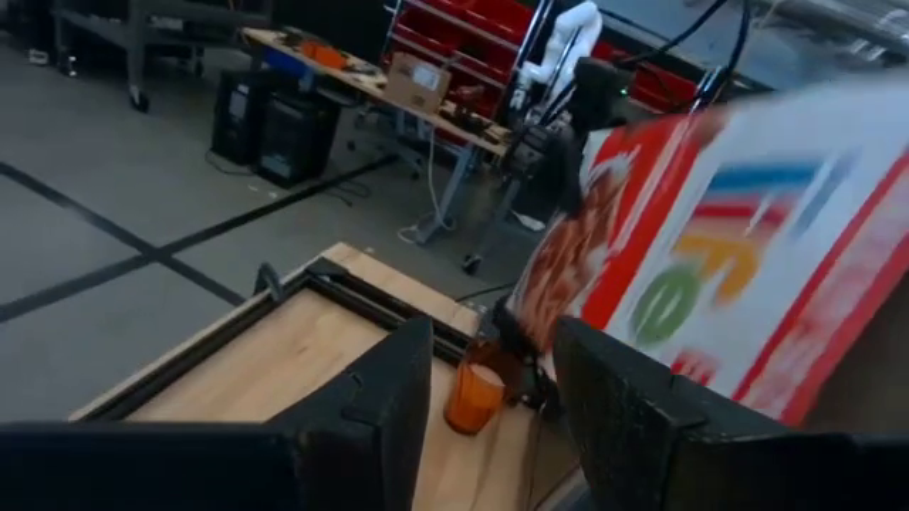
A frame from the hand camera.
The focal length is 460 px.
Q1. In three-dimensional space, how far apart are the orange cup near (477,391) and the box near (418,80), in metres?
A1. Measured in 3D, the distance from the orange cup near (477,391) to the box near (418,80) is 2.585 metres.

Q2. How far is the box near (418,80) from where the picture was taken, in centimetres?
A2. The box near (418,80) is at a depth of 284.9 centimetres.

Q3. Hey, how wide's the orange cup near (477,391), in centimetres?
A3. To fit around the orange cup near (477,391), the fingers should spread 7.2 centimetres.

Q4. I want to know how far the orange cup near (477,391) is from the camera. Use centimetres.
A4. From the viewpoint of this photo, the orange cup near (477,391) is 62.9 centimetres away.

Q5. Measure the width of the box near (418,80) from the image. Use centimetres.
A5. Side to side, the width of the box near (418,80) is about 37.9 centimetres.

